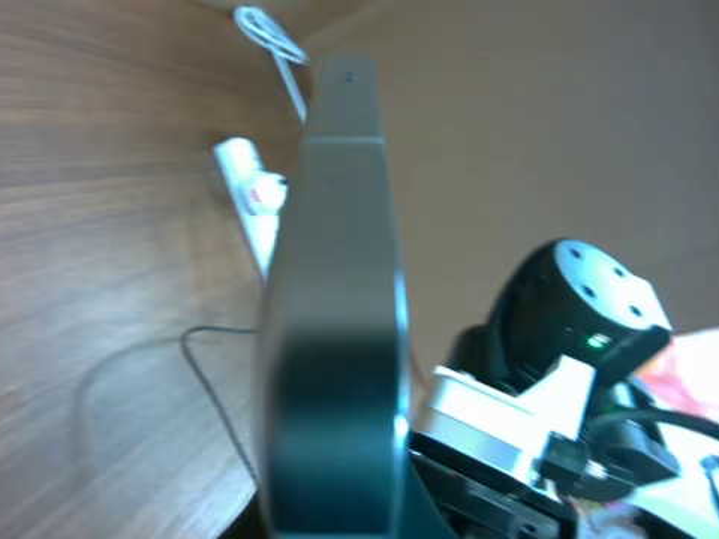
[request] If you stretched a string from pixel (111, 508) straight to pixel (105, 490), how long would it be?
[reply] ~0.6 inches
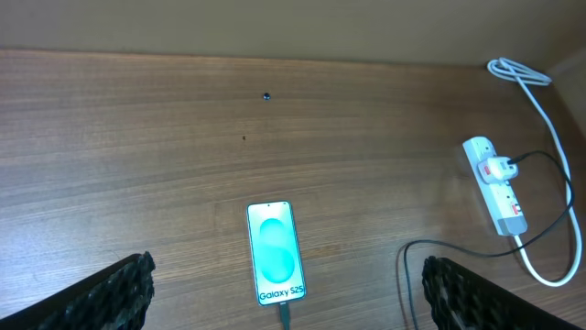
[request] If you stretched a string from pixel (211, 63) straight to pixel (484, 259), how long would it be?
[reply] ~24.3 inches
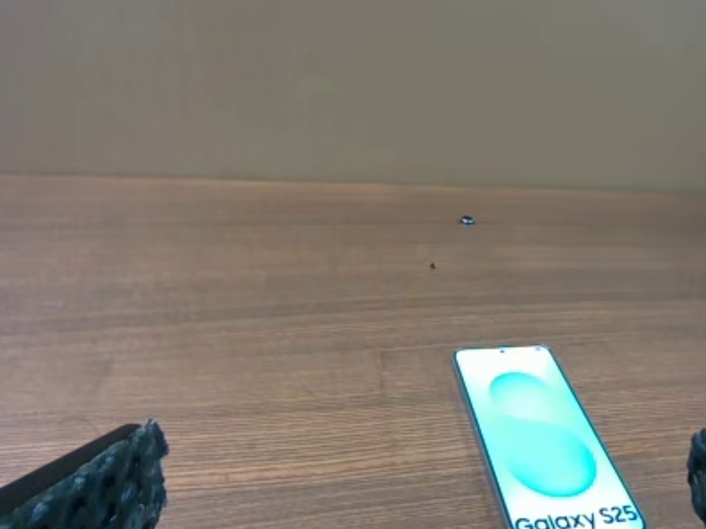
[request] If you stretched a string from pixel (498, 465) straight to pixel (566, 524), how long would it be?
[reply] ~1.8 inches
